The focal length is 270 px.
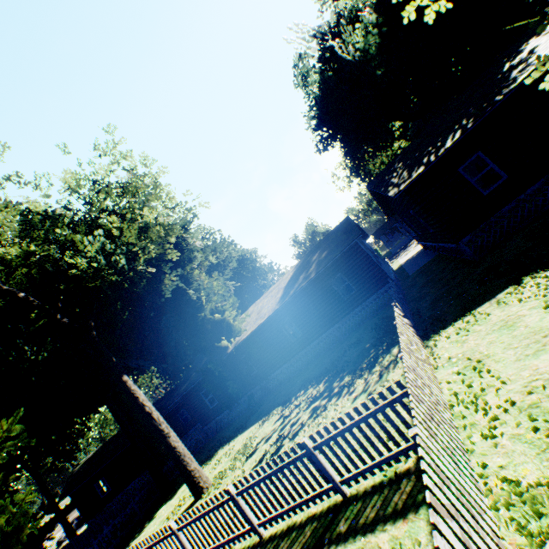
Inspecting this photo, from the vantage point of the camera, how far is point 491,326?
22.5ft

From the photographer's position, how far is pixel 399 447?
5016 mm

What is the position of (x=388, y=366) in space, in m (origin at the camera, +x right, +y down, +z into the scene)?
(3.86, 3.13, 9.33)

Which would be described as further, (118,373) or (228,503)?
(118,373)

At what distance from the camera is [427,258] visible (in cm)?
2153

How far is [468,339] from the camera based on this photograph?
711 cm

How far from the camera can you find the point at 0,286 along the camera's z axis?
46.3 ft

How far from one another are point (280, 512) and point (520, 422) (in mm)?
5087

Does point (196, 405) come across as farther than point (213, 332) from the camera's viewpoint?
Yes

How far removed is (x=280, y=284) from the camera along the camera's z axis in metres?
23.5

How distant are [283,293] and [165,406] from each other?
2457 cm

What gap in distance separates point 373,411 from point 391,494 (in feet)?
4.26

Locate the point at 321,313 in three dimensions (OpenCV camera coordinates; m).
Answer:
(3.25, 2.71, 19.08)

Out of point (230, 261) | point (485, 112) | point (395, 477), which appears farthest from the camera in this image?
point (230, 261)

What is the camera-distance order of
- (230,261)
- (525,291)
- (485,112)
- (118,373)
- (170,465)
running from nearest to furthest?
(525,291) < (485,112) < (118,373) < (170,465) < (230,261)

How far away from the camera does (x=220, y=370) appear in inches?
806

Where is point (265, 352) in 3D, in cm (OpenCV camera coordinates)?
(-69, 594, 2102)

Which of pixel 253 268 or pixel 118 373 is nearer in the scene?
pixel 118 373

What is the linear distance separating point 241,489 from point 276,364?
14555 millimetres

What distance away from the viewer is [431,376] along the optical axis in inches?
242

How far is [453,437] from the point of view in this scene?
14.0 ft

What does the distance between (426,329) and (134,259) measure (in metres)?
15.5

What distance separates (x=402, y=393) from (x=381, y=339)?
7964 millimetres
